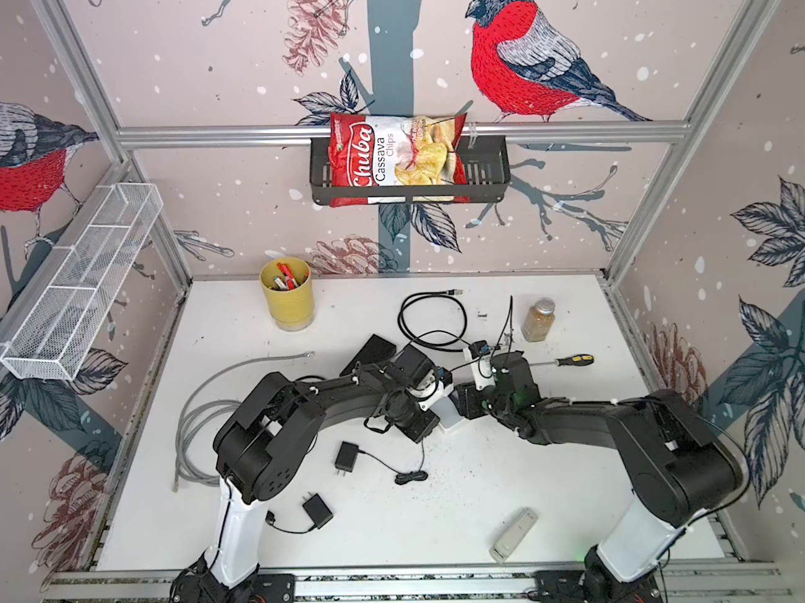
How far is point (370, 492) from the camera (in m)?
0.861
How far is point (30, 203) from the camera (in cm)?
74.7
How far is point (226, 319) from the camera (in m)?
1.155
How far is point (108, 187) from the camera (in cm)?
90.2
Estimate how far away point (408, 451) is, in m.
0.913
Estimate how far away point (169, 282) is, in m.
1.235
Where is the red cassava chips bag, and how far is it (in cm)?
(365, 151), 89.1 cm
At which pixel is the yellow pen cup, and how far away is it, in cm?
(289, 283), 106.4 cm
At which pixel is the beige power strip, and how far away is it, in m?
(514, 535), 0.780 m
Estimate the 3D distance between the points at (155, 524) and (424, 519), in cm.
50.1
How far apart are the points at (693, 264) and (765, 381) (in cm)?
27.7
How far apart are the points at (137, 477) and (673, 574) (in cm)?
100.1
